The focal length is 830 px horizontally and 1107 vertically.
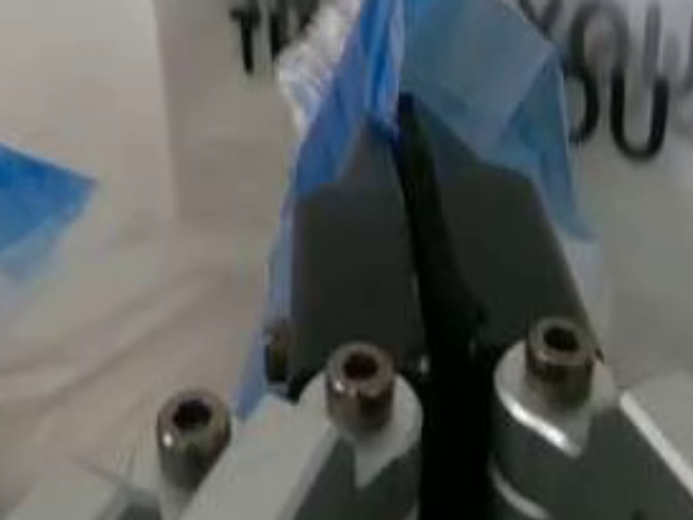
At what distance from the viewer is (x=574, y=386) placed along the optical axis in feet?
0.286

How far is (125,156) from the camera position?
554 mm

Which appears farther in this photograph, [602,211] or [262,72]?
[262,72]

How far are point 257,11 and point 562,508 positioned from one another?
37.4 cm

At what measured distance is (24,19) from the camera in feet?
1.815

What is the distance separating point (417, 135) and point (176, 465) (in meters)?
0.058

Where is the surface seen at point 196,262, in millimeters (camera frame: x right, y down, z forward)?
(-93, 0, 511)

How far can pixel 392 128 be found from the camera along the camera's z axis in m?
0.130

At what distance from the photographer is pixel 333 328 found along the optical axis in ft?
0.308

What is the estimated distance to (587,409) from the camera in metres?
0.087

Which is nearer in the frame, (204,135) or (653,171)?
(653,171)

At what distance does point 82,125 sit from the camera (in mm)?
562

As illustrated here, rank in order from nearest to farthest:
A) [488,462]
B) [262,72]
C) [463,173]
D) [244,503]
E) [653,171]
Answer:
[244,503]
[488,462]
[463,173]
[653,171]
[262,72]

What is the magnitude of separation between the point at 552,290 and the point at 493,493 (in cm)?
2.0

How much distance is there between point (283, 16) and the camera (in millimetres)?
433

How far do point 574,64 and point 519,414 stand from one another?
293mm

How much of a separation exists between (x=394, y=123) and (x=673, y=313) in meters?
0.273

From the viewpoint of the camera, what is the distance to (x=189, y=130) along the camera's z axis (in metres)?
0.475

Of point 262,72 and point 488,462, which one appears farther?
point 262,72

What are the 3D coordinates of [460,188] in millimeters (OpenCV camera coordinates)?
(16, -8, 115)

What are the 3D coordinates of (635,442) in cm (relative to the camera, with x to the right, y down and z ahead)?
(2.6, 1.2, 7.7)

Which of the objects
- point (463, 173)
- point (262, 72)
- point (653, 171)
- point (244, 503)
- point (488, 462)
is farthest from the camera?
point (262, 72)
